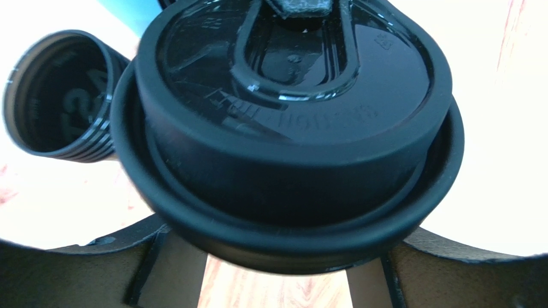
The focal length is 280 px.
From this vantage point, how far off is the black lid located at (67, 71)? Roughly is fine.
The depth of the black lid located at (67, 71) is 22 centimeters.
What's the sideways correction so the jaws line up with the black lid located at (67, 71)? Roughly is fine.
Compared with the fingertips, the black lid located at (67, 71) sits off to the side by 17 centimeters to the left.
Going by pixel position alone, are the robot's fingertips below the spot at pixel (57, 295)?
No.
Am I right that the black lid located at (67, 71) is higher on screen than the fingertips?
Yes.
